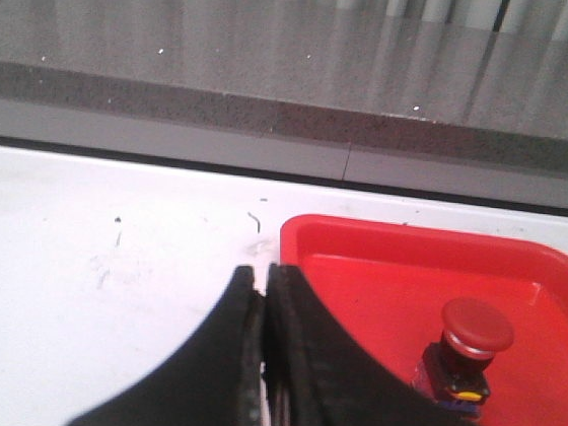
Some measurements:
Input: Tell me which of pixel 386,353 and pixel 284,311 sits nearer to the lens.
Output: pixel 284,311
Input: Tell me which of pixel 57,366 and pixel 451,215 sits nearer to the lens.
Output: pixel 57,366
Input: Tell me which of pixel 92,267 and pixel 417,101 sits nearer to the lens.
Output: pixel 92,267
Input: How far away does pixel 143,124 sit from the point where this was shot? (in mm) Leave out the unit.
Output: 527
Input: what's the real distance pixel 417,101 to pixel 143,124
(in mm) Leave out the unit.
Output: 309
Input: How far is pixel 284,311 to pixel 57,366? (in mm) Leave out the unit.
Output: 264
